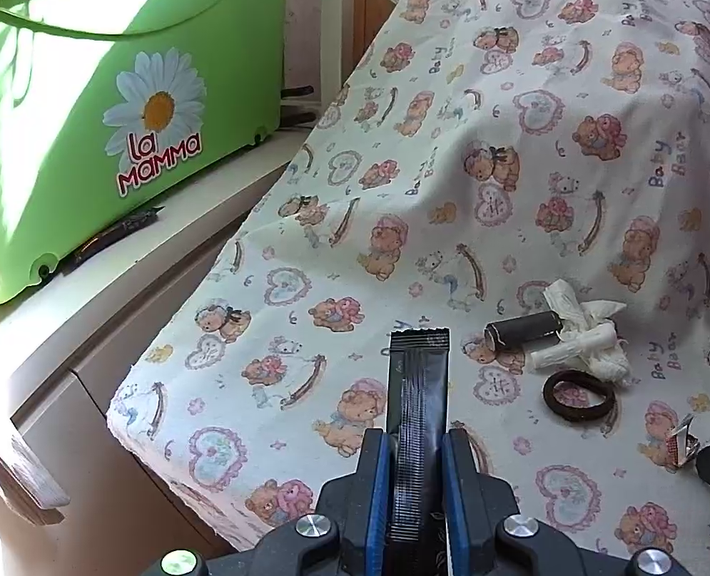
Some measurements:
direct distance the surface at (x=281, y=50)–the surface at (x=571, y=167) ... 0.37 m
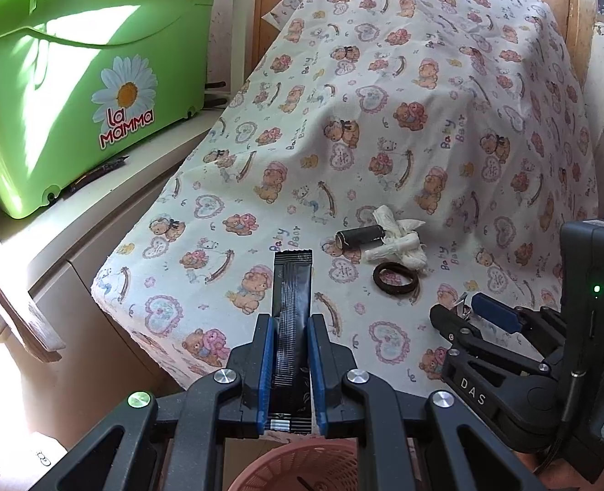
direct distance the surface at (x=298, y=472)–the surface at (x=323, y=255) ... 0.45 m
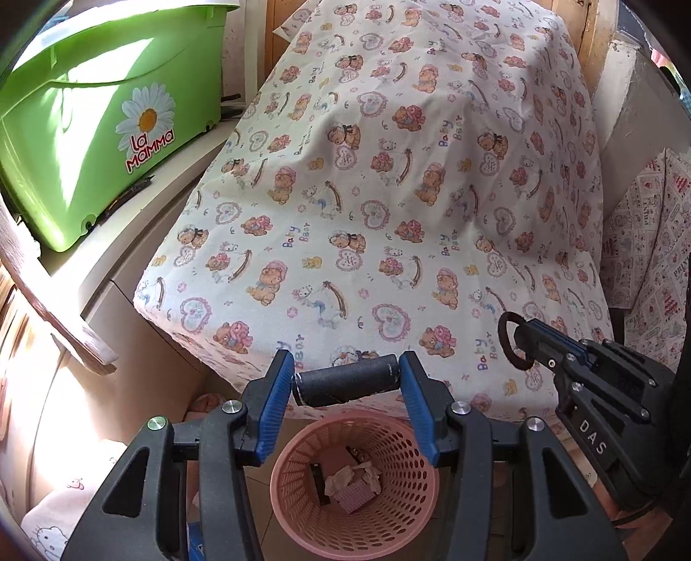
direct distance the surface at (x=413, y=228)–the surface at (x=488, y=119) ... 0.16 m
